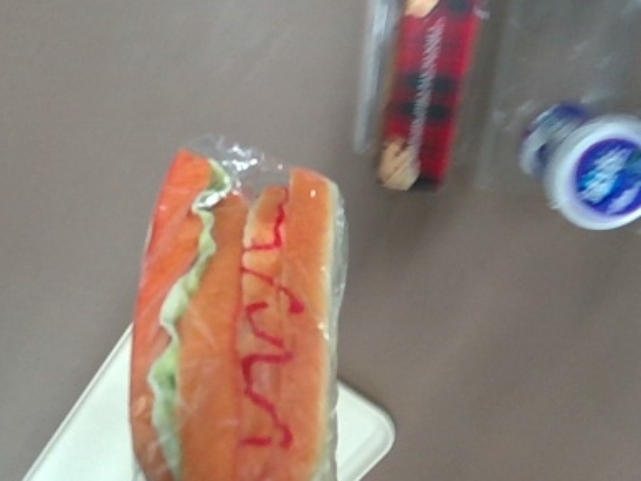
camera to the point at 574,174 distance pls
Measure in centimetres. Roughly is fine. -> 34 centimetres
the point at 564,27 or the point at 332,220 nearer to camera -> The point at 332,220
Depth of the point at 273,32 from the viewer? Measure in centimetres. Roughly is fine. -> 48 centimetres
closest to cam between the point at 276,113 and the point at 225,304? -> The point at 225,304
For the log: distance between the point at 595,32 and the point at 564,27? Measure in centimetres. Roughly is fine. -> 2 centimetres
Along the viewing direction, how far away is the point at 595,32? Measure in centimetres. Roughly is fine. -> 45 centimetres
